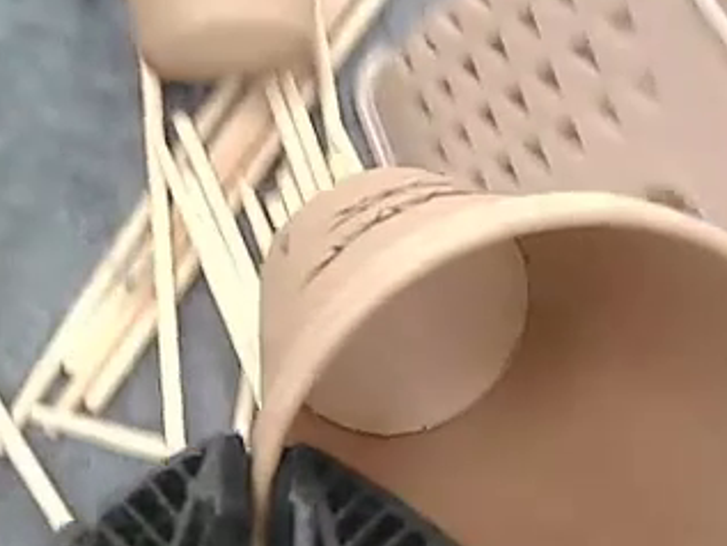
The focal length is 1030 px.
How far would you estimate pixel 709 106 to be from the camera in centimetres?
22.9

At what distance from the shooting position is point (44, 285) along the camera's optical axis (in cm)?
30.6

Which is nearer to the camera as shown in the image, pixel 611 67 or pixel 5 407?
pixel 611 67

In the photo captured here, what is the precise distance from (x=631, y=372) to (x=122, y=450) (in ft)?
0.576

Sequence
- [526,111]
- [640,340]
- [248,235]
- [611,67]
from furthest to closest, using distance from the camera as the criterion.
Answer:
[248,235] > [526,111] > [611,67] > [640,340]

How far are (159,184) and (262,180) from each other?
3.9 centimetres

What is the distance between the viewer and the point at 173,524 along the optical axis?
0.114 meters

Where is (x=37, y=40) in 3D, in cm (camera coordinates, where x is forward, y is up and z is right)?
(32.1, 7.2, -10.1)

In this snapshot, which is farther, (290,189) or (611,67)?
(290,189)

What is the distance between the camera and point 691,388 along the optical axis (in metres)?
0.165

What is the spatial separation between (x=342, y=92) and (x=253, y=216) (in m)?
0.062

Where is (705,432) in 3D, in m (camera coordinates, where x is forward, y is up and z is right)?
(0.163, -0.025, 0.054)

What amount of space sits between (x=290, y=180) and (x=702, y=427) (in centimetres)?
20.5

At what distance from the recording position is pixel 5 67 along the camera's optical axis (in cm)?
31.5

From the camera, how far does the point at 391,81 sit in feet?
1.153

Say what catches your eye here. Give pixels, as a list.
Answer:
- brown paper cup [592, 416]

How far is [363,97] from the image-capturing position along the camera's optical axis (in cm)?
36.5

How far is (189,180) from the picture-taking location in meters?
0.324
